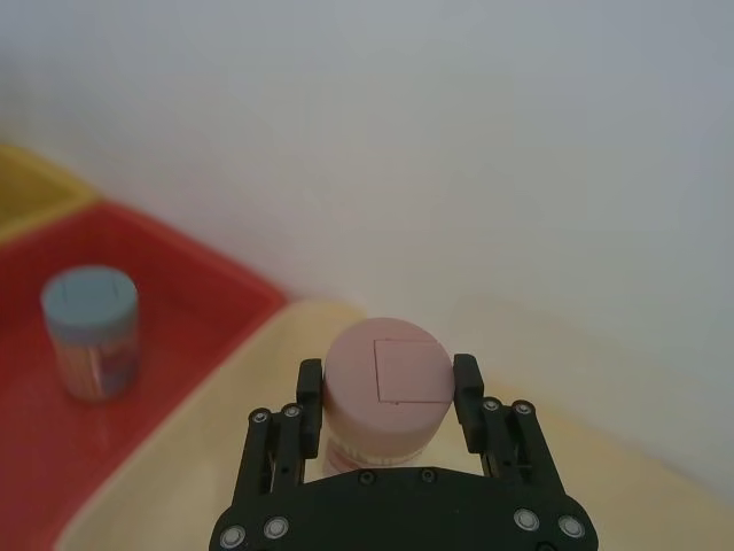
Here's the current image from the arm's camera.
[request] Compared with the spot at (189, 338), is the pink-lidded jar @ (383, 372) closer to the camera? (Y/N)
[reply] Y
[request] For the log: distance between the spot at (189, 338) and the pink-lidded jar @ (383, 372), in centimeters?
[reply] about 24.0 cm
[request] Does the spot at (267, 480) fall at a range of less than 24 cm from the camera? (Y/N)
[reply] Y
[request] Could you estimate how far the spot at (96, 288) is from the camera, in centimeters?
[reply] about 26.5 cm
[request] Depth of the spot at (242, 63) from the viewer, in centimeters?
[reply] about 27.3 cm
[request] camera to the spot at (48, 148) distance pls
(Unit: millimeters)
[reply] about 368 mm
